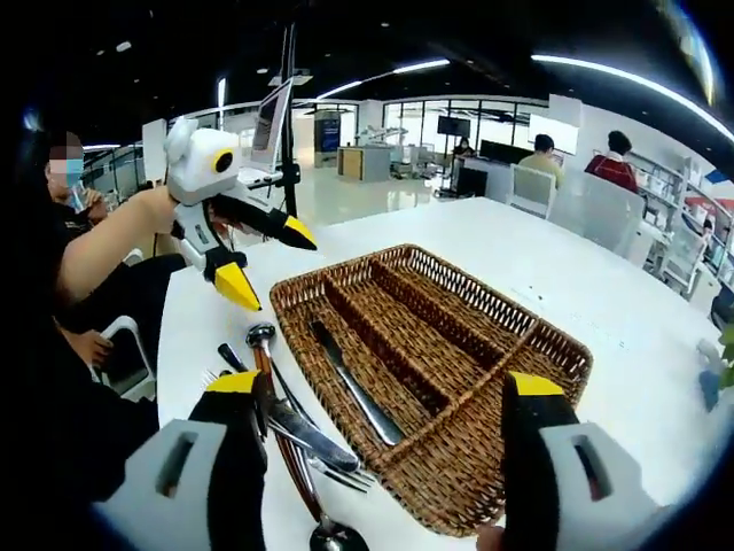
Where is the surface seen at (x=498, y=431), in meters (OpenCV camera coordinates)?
(0.116, 0.159, 0.177)

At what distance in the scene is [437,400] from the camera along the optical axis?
19.2 centimetres

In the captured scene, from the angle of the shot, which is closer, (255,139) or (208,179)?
(208,179)

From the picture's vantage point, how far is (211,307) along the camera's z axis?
33.0 cm

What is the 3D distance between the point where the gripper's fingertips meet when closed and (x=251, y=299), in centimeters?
11.8

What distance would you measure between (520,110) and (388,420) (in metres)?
5.384

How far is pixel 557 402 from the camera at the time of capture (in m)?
0.062

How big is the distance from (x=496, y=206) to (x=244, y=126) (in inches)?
220.14

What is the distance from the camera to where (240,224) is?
0.744 feet

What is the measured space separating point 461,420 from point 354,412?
0.105 metres

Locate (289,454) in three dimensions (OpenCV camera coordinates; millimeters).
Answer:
(-82, 169, 161)

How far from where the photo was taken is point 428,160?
4.793 m

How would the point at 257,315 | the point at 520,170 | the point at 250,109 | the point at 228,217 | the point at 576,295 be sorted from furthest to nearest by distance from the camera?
the point at 250,109
the point at 520,170
the point at 576,295
the point at 257,315
the point at 228,217

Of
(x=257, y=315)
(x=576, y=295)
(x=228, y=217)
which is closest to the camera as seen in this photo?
(x=228, y=217)

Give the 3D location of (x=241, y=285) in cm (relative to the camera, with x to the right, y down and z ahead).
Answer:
(-10.6, 1.3, 16.4)

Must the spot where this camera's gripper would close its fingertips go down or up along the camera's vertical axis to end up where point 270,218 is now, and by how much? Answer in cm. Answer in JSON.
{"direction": "up", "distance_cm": 10.4}

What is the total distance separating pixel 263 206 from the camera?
220 mm

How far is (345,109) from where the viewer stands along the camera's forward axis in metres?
4.993

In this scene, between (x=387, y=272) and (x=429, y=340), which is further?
(x=387, y=272)

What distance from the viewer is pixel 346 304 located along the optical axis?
0.983 ft

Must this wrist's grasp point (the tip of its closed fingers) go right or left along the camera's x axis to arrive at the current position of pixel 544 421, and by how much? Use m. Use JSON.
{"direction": "right", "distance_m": 0.044}

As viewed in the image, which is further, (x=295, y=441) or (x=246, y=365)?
(x=246, y=365)

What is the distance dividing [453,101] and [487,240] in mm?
5392

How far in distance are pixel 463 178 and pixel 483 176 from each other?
323mm

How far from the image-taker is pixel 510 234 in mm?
629

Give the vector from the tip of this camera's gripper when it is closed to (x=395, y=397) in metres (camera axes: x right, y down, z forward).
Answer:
(0.004, 0.076, 0.094)

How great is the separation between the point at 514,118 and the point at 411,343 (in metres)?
5.244
